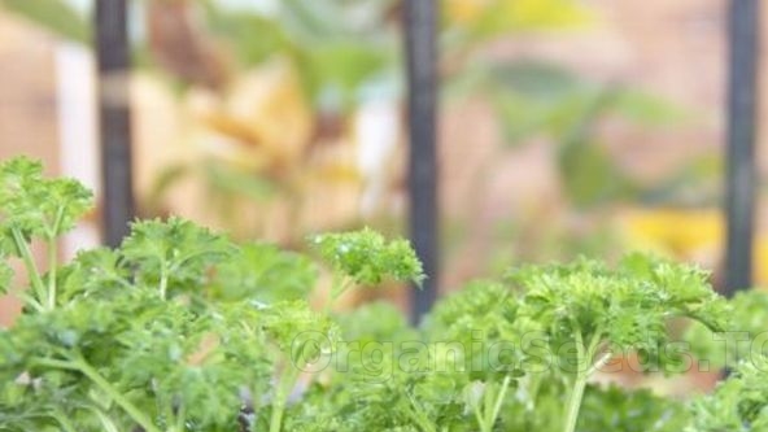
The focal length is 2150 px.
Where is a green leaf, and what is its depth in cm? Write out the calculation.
Pixel: (369, 257)
Endpoints: (312, 243), (423, 270)
Span in pixels = √((423 - 312)² + (270 - 243)²) = 114 px
Actual span ≈ 2.8 cm
Distance from the camera = focal length · actual span / span in pixels = 2150 · 2.8 / 114 = 52.8 cm
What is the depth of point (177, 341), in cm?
49.7
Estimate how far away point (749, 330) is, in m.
0.609
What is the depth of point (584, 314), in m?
0.516
